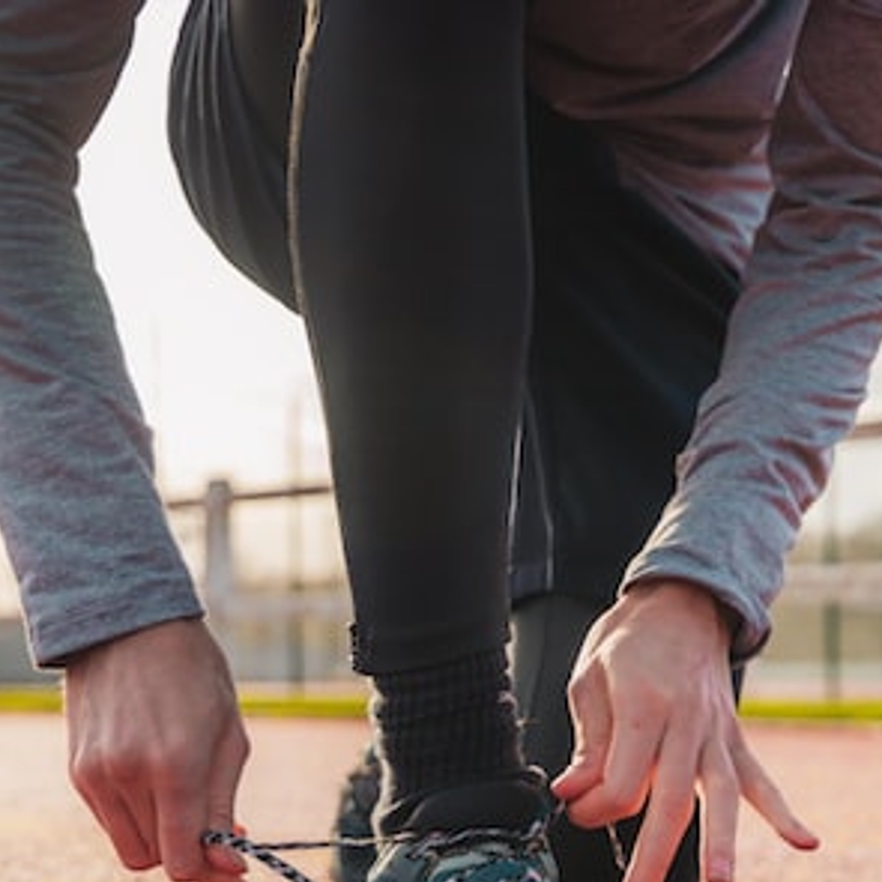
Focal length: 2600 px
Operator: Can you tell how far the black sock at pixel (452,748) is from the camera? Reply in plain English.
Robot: Looking through the camera, the black sock at pixel (452,748) is about 98.0cm away.
